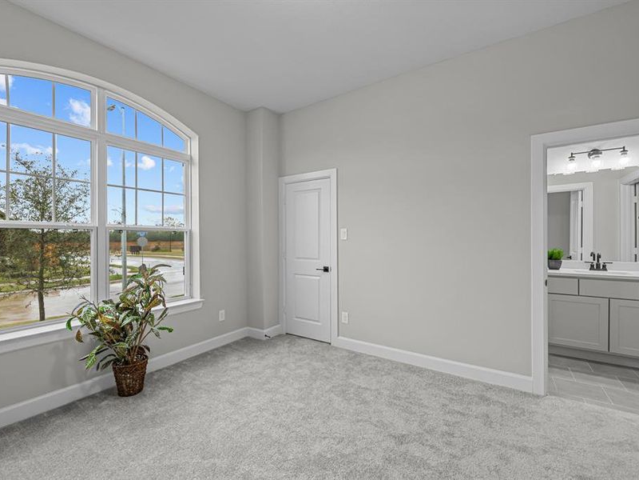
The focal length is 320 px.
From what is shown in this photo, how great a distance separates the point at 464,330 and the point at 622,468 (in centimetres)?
128

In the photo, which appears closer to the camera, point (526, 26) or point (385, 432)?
point (385, 432)

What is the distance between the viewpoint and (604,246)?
379 centimetres

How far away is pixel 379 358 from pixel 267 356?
3.90ft

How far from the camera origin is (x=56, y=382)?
92.6 inches

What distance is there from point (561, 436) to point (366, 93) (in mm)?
3334

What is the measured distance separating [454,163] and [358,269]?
144 cm

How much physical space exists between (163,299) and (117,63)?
211cm

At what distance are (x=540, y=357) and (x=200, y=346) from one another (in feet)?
10.4

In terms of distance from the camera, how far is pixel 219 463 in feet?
5.84

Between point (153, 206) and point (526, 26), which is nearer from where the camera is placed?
point (526, 26)

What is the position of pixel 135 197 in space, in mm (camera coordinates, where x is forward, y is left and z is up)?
(3007, 1763, 409)

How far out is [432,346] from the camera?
123 inches

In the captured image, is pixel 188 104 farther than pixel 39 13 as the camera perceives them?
Yes

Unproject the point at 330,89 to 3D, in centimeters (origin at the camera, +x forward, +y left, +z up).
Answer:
(356, -11, 167)

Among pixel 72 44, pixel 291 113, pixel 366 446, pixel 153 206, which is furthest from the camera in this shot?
pixel 291 113

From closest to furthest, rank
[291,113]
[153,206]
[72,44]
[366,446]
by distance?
[366,446], [72,44], [153,206], [291,113]

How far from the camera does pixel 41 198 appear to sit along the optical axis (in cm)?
238

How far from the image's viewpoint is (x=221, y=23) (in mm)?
2432

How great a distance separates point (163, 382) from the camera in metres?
2.76

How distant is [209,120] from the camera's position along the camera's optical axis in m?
3.64

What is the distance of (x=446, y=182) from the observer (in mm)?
3044

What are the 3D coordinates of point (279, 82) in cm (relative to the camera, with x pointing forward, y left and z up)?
(336, 43, 166)
